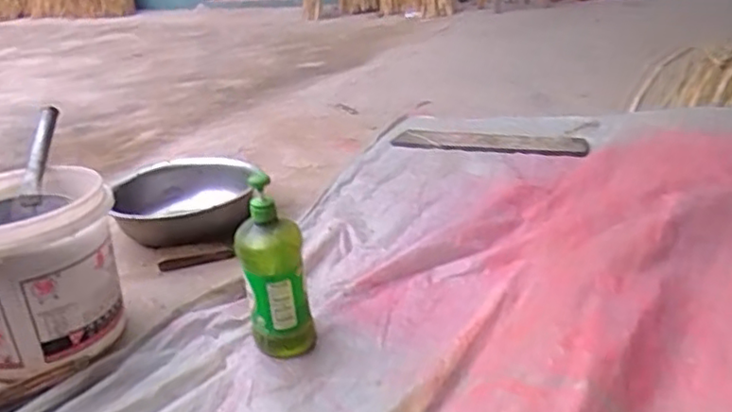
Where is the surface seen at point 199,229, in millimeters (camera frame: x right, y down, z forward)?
(-331, 46, 1253)

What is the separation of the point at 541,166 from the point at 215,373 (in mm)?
1061

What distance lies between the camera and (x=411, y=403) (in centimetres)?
75.8

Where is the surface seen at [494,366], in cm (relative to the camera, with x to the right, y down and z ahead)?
(16.7, 20.8, 82.1)

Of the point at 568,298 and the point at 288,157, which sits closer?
the point at 568,298

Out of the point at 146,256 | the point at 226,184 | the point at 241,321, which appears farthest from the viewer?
the point at 226,184

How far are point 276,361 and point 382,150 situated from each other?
97.0 cm

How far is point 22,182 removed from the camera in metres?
1.04

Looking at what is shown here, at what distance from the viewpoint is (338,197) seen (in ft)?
4.80

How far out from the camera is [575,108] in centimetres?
230.8

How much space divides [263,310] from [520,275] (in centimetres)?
44.0

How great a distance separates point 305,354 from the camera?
3.063ft

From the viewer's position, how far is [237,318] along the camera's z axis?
101.4 centimetres

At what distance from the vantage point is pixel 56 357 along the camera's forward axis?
943mm

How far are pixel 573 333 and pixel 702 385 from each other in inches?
6.14

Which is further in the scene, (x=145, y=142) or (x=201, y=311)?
(x=145, y=142)

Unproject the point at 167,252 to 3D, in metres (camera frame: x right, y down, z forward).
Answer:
(-0.395, 0.093, 1.261)

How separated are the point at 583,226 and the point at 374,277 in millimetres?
389

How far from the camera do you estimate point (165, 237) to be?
4.230 feet

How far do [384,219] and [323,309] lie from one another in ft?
1.24

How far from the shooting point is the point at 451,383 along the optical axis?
0.82 m

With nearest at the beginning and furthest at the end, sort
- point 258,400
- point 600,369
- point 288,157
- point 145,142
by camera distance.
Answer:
point 600,369 → point 258,400 → point 288,157 → point 145,142

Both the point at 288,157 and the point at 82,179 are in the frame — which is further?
the point at 288,157
